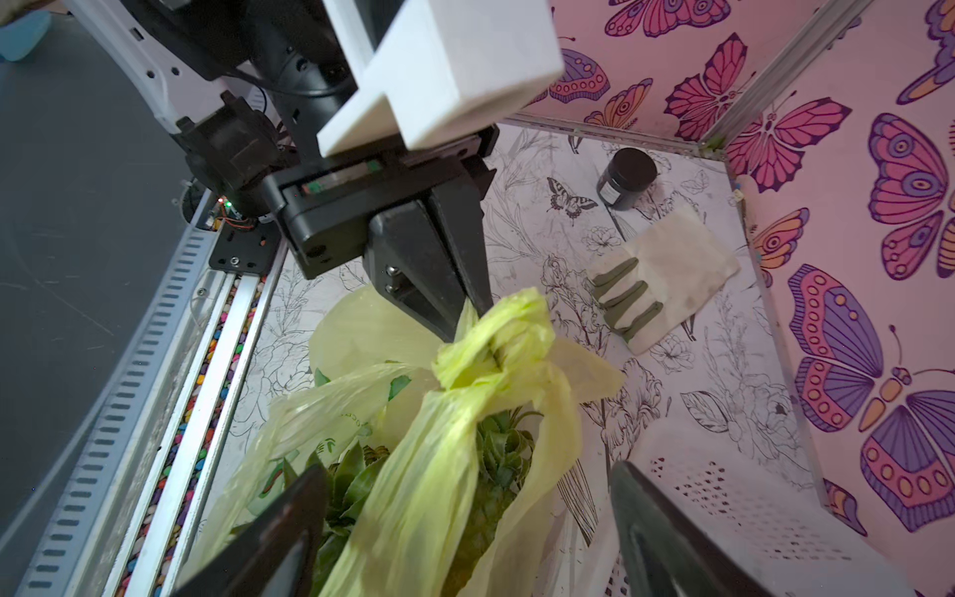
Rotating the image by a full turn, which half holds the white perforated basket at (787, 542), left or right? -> right
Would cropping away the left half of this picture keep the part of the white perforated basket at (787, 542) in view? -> yes
